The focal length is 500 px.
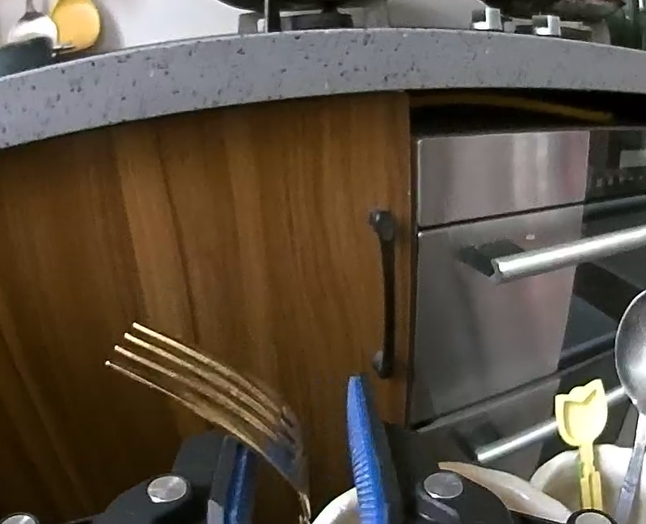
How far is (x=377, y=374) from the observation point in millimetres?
436

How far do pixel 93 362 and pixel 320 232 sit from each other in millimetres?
202

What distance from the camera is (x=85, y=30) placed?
69.0 cm

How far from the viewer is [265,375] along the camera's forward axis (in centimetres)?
40.2

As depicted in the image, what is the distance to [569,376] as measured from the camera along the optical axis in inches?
21.59

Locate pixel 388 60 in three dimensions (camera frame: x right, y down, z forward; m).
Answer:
(0.044, -0.135, 0.313)

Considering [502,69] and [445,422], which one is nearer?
[502,69]

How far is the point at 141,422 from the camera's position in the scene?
1.246 feet

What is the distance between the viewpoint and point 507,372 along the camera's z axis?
0.505m

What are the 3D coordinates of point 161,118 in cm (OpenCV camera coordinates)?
(-10.5, -9.5, 30.5)

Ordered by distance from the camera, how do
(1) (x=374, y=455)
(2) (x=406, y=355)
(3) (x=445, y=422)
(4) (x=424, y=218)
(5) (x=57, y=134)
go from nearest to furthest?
(1) (x=374, y=455)
(5) (x=57, y=134)
(4) (x=424, y=218)
(2) (x=406, y=355)
(3) (x=445, y=422)

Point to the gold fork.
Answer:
(227, 408)

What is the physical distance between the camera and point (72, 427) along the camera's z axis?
36.0 centimetres

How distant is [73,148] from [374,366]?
300 millimetres

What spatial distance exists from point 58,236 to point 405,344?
29.9 cm

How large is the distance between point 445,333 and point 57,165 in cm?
35.6

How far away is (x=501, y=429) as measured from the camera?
20.65 inches
